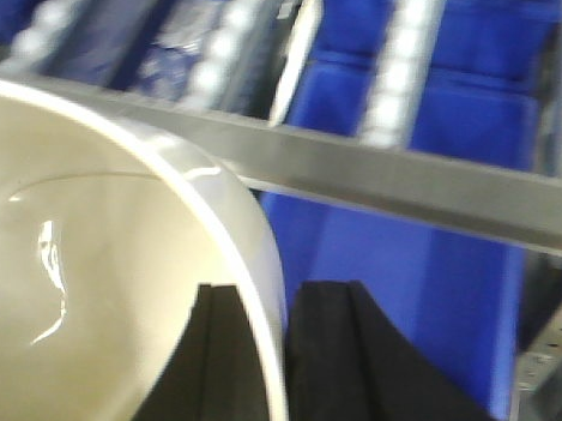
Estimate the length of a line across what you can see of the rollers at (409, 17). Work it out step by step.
Real span ≈ 4.6 cm
Edge pixels: (392, 13), (439, 26)
Apparent span = √((439 − 392)² + (26 − 13)²) = 49 px
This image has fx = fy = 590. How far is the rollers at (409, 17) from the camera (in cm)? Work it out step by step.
Distance from the camera = focal length × real span / apparent span = 590 × 4.6 / 49 = 55.4 cm
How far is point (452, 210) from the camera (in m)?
0.44
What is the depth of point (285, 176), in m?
0.46
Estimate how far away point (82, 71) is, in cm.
52.3
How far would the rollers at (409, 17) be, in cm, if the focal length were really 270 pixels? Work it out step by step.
Distance from the camera = focal length × real span / apparent span = 270 × 4.6 / 49 = 25.3 cm
